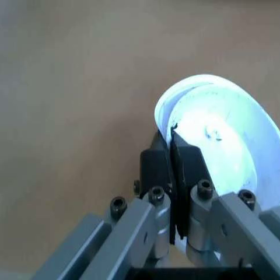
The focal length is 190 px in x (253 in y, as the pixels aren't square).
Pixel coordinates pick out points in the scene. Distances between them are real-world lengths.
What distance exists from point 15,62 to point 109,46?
0.145 meters

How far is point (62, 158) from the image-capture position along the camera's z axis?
9.02 inches

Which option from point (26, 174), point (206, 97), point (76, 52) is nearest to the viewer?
point (206, 97)

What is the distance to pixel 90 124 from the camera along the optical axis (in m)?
0.244

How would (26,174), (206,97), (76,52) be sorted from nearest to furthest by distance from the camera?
(206,97), (26,174), (76,52)

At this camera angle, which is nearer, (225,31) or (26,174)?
(26,174)

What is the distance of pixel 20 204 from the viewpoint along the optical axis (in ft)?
0.695

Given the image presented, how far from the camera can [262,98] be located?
9.55 inches

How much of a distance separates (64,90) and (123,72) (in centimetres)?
8.5

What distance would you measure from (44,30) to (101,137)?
19.2 centimetres

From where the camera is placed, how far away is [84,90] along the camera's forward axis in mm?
265

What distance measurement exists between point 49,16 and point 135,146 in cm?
24.8

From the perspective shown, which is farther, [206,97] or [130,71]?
[130,71]

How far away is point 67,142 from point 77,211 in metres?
0.068

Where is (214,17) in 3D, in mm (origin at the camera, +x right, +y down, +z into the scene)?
(124, -151, 307)

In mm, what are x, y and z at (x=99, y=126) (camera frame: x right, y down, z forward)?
(-51, -13, 242)

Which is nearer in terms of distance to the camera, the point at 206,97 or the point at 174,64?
the point at 206,97

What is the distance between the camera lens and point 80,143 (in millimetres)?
235

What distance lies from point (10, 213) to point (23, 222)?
1.8 cm

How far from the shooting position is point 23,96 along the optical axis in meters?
0.268

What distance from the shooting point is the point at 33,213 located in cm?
20.7

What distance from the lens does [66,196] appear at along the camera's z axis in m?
0.212

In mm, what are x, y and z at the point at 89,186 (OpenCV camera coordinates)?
(-56, 39, 214)
